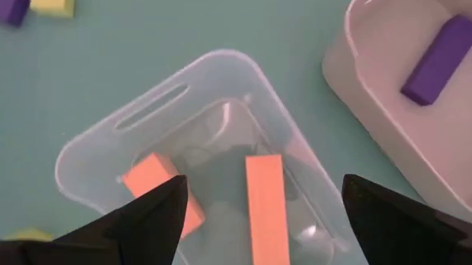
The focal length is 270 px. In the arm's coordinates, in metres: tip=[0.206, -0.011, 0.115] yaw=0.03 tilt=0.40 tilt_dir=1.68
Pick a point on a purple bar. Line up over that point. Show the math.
Purple bar: pixel (460, 31)
Spot straight below the gripper: (255, 168)
Offset right in the image ≈ 0.174 m
Offset up in the image ≈ 0.115 m
Image right, in the arm's axes = (cos(yaw), sin(yaw)) = (cos(0.03), sin(0.03)) = (1.000, 0.030)
Image up, in the arm's axes = (-sin(yaw), cos(yaw)) = (-0.030, 1.000)
Move = offset right * image right + offset up * image up = 0.174 * (1.000, 0.030) + 0.115 * (-0.030, 1.000) = (0.171, 0.120) m
New position = tip + move = (0.206, -0.011) + (0.171, 0.120) = (0.377, 0.109) m
Length of the move = sqrt(0.171^2 + 0.120^2) = 0.209 m
Lined up before the move (within 0.02 m)? 0.209 >= 0.02, so no
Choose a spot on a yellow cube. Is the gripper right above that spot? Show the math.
Yellow cube: pixel (51, 1)
Spot straight below the gripper: (255, 168)
Offset right in the image ≈ -0.178 m
Offset up in the image ≈ 0.144 m
Image right, in the arm's axes = (cos(yaw), sin(yaw)) = (cos(0.03), sin(0.03)) = (1.000, 0.030)
Image up, in the arm's axes = (-sin(yaw), cos(yaw)) = (-0.030, 1.000)
Move = offset right * image right + offset up * image up = -0.178 * (1.000, 0.030) + 0.144 * (-0.030, 1.000) = (-0.182, 0.139) m
New position = tip + move = (0.206, -0.011) + (-0.182, 0.139) = (0.024, 0.128) m
Length of the move = sqrt((-0.182)^2 + 0.139^2) = 0.229 m
Lined up (within 0.02 m)? 0.229 >= 0.02, so no
